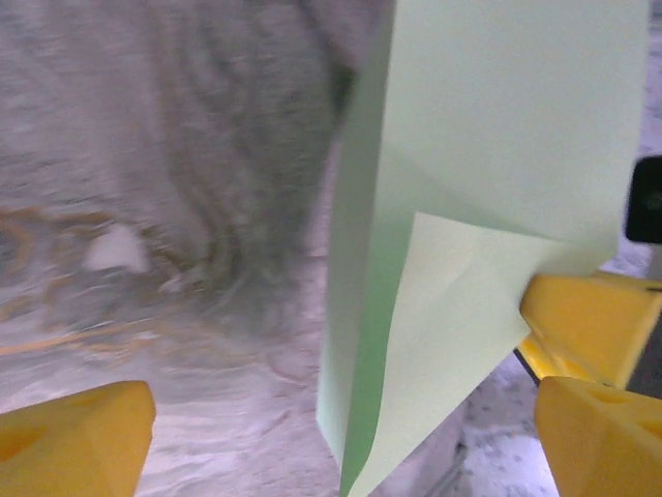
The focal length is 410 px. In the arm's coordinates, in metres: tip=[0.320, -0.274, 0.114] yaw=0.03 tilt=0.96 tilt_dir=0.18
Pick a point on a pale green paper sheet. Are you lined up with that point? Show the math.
Pale green paper sheet: at (494, 113)
Going straight down, the gripper lands at: (121, 295)
Error right in the picture: about 0.080 m
Error up in the picture: about 0.063 m
Picture right, in the arm's axes = (cos(yaw), sin(yaw)) = (cos(0.03), sin(0.03)) = (1.000, 0.030)
Picture up, in the arm's axes = (-sin(yaw), cos(yaw)) = (-0.030, 1.000)
Move = error right * picture right + error up * picture up = 0.080 * (1.000, 0.030) + 0.063 * (-0.030, 1.000) = (0.078, 0.065) m
Goal = tip + move = (0.320, -0.274) + (0.078, 0.065) = (0.398, -0.209) m
Distance to move = sqrt(0.078^2 + 0.065^2) = 0.102 m
Lined up (within 0.02 m)? 0.102 >= 0.02, so no
